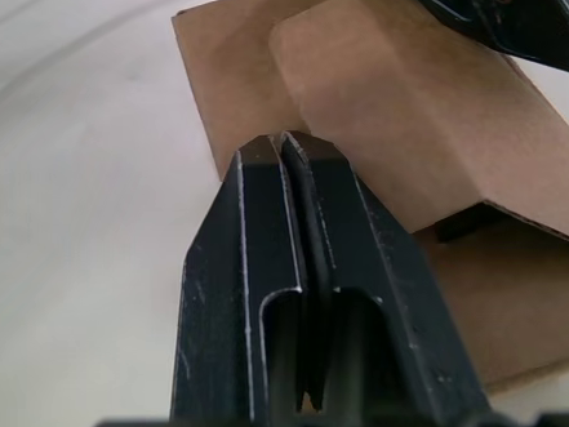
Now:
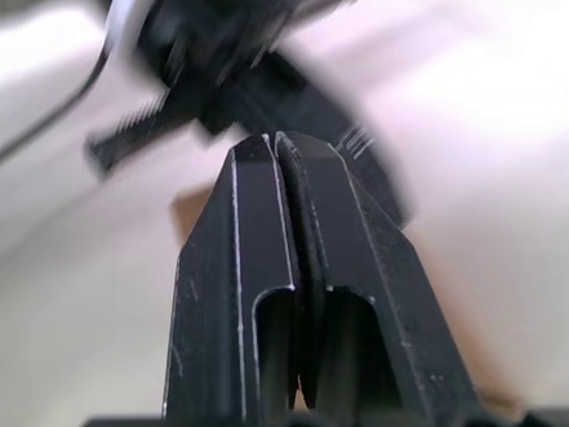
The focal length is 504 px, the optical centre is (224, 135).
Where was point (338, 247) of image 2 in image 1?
on the gripper
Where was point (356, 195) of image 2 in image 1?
on the gripper
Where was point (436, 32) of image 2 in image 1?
out of view
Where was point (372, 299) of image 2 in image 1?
on the gripper
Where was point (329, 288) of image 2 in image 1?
on the gripper
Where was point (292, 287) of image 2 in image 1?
on the gripper
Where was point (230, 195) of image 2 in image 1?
on the gripper
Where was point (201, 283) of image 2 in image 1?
on the gripper
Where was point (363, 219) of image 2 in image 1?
on the gripper
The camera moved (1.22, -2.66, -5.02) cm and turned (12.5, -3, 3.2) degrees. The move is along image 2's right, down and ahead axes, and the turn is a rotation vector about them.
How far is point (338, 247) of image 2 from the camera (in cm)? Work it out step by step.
In image 1: it moves with the camera, so can't triangulate
Estimated depth ≈ 6.3 cm
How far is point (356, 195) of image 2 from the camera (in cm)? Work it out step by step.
In image 1: it moves with the camera, so can't triangulate
Estimated depth ≈ 7.1 cm
